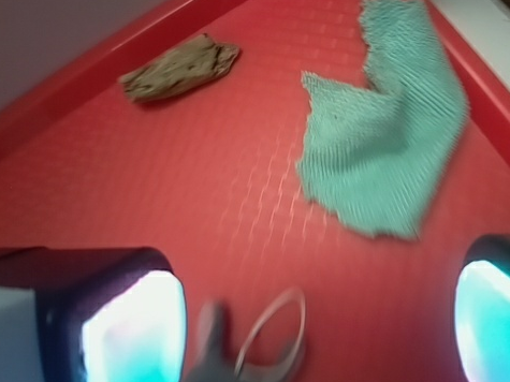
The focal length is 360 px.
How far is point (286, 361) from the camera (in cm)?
15.2
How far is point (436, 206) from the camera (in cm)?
16.7
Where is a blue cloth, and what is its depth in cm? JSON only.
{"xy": [391, 119], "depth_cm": 16.0}
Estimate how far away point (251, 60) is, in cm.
20.2
